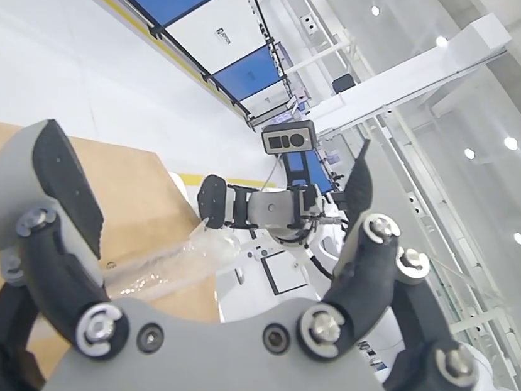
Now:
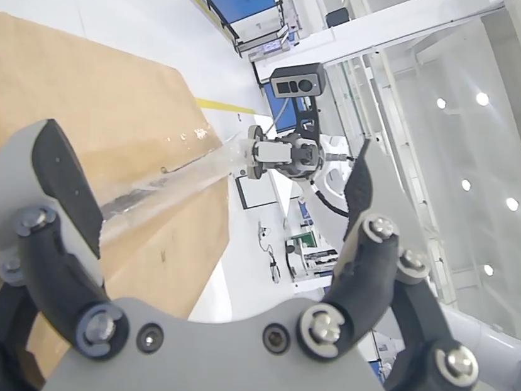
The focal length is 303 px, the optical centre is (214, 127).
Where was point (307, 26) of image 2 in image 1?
[316, 94]
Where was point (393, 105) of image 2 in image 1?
[419, 162]
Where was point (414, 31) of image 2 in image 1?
[423, 86]
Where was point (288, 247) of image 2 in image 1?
hidden
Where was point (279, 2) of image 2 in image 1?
[284, 77]
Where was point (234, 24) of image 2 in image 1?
[243, 101]
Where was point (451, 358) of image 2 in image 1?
on the gripper
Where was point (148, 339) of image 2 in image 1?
on the gripper
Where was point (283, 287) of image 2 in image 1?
hidden
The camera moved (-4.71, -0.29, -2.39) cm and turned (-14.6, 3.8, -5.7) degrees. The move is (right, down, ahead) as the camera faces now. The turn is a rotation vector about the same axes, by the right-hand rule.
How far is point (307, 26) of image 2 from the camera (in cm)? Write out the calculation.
Match in image 1: (316, 94)
Lens distortion: small
With the camera's turn undone = (316, 94) rotated by (14.6, -3.8, 5.7) degrees = (306, 24)
Shift in y = 24 − 26 = -2 px, too small to triangulate
Estimated depth ≈ 631.9 cm
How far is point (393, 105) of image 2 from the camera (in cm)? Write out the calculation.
Match in image 1: (419, 162)
Lens distortion: small
With the camera's turn undone = (419, 162) rotated by (14.6, -3.8, 5.7) degrees = (390, 103)
Shift in x = 390 − 393 = -3 px, too small to triangulate
Estimated depth ≈ 664.8 cm
